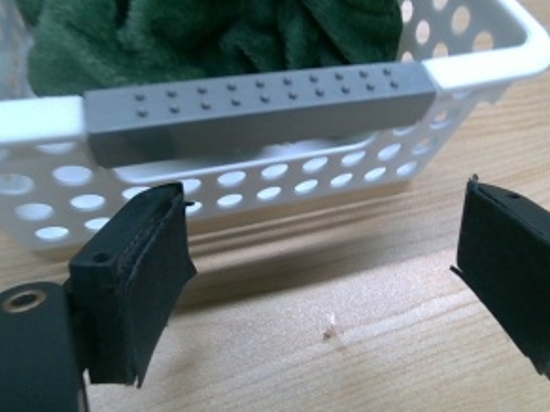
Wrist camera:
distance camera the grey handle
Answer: 88 mm
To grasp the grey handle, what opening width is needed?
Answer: 16 mm
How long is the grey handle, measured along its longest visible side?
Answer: 79 mm
